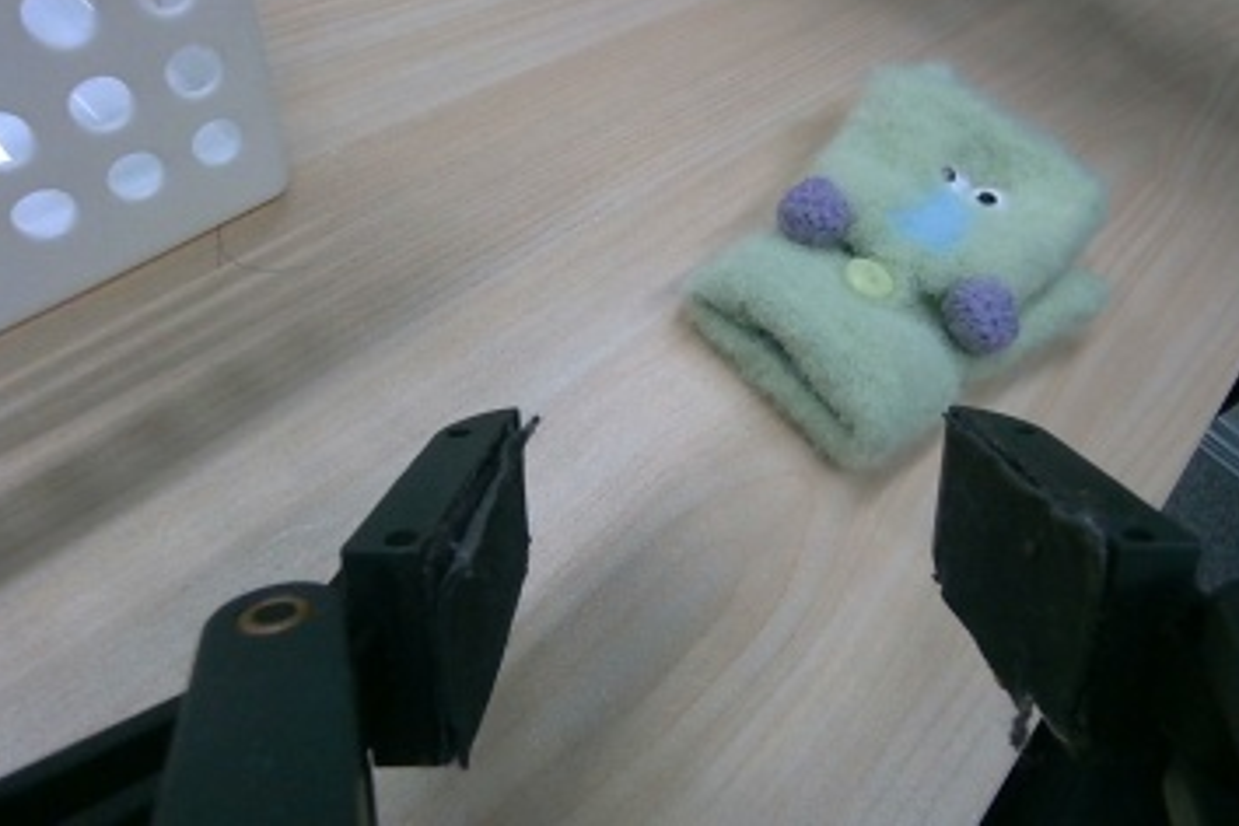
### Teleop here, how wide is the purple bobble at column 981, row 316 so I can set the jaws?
15 mm

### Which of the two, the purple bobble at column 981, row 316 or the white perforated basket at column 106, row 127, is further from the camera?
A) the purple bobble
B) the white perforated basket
A) the purple bobble

